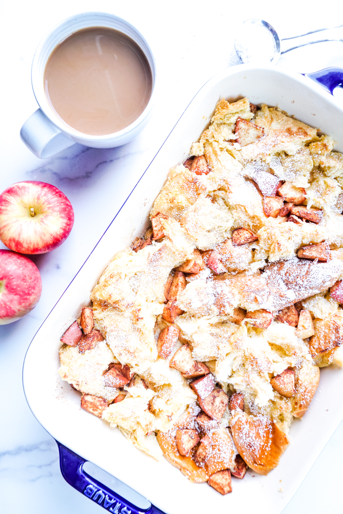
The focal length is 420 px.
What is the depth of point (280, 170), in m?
0.407
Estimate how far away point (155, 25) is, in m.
0.447
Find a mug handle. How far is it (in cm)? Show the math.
Location: (43, 136)
Edges: (24, 122), (63, 149)
Size in pixels = sqrt((63 - 24)^2 + (149 - 122)^2) = 47 px
Physical size ≈ 4.2 cm
Distance from the camera = focal length * physical size / size in pixels = 420 * 4.2 / 47 = 37.5 cm
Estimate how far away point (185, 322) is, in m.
0.393
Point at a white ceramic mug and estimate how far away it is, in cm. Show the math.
Location: (45, 117)
Edges: (45, 158), (110, 14)
Size in pixels = sqrt((110 - 45)^2 + (158 - 14)^2) = 158 px
Physical size ≈ 13.8 cm
Distance from the camera = focal length * physical size / size in pixels = 420 * 13.8 / 158 = 36.7 cm
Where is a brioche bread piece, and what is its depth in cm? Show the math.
Location: (258, 441)
Edges: (236, 411), (276, 466)
Size in pixels = sqrt((276 - 236)^2 + (466 - 411)^2) = 68 px
Physical size ≈ 6.2 cm
Distance from the camera = focal length * physical size / size in pixels = 420 * 6.2 / 68 = 38.3 cm
